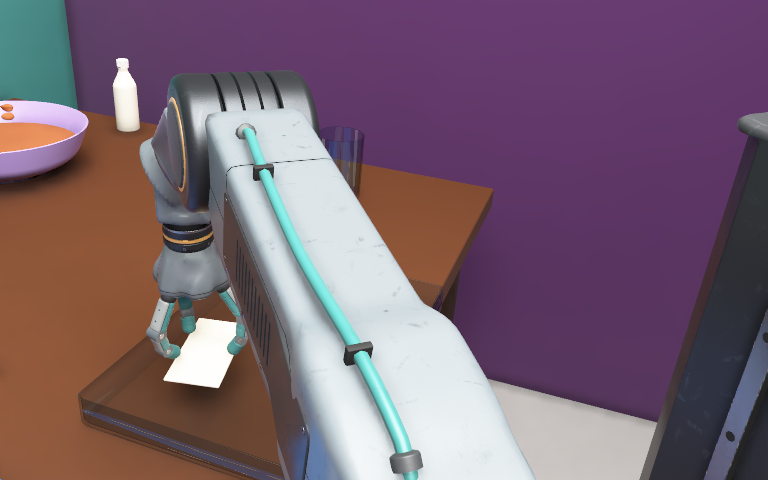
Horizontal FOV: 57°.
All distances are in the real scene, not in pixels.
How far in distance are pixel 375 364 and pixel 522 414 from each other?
188.1 cm

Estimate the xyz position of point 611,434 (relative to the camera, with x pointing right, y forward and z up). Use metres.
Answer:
(0.650, 2.035, -0.556)

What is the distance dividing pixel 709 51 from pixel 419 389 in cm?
161.7

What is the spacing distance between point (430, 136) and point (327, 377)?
5.571ft

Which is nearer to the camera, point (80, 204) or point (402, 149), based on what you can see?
point (80, 204)

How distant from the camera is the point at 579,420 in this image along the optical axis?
207.9 cm

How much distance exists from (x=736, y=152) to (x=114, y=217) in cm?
142.7

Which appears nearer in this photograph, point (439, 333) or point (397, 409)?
point (397, 409)

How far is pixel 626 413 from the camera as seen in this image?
2117 mm

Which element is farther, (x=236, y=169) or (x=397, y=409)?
(x=236, y=169)

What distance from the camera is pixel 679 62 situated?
1.679m

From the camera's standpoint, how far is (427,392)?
0.301m

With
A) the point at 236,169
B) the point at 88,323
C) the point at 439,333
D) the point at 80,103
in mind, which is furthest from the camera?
the point at 80,103

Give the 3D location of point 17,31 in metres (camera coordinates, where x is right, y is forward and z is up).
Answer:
(-1.031, 2.003, 0.587)

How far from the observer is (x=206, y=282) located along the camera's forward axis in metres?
0.852

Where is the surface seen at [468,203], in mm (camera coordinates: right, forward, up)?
(187, 1576, 81)

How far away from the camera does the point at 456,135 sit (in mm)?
1928

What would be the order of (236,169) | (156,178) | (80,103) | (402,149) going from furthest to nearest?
(80,103) → (402,149) → (156,178) → (236,169)

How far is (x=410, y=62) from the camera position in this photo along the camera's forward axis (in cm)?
188.6

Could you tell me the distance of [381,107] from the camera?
6.443 feet

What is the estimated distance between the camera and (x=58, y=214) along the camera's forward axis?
54.46 inches

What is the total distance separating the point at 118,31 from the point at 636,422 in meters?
1.925

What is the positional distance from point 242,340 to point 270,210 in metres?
0.559
